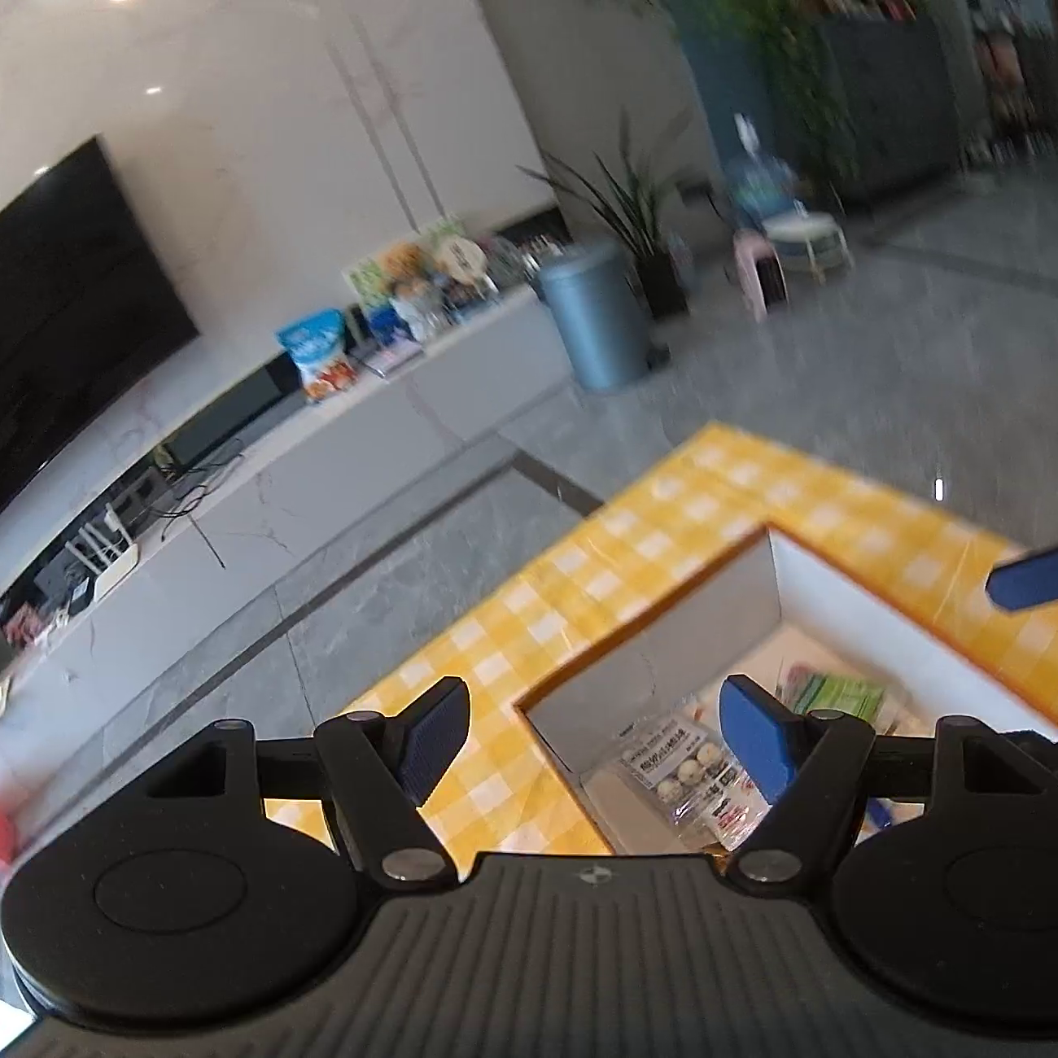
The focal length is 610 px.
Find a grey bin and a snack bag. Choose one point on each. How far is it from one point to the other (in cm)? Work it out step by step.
Grey bin: at (601, 321), depth ≈ 154.2 cm
Snack bag: at (312, 339), depth ≈ 151.8 cm
Gap in the image plane ≈ 81.5 cm
Depth gap = 154.2 - 151.8 = 2.4 cm
Straight-line distance = √(gap in the image plane² + depth gap²) = √(81.5² + 2.4²) = 81.5 cm
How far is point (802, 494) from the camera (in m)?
0.551
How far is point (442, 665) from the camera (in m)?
0.540
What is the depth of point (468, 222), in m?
1.652
